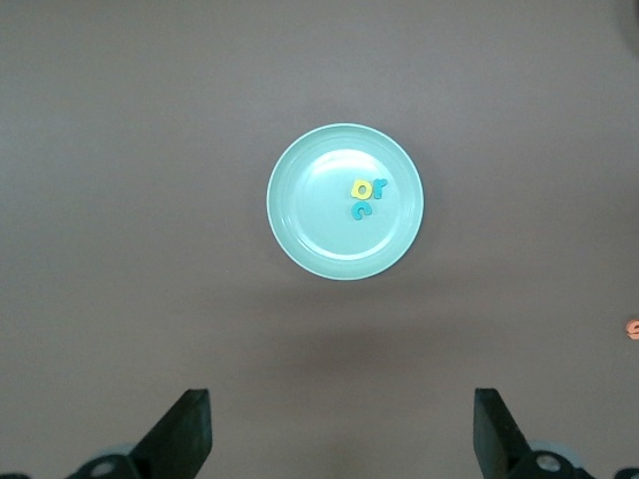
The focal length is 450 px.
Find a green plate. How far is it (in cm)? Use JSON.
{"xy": [343, 196], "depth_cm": 58.4}
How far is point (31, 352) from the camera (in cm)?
61.0
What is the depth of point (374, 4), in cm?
56.4
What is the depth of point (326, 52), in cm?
57.0
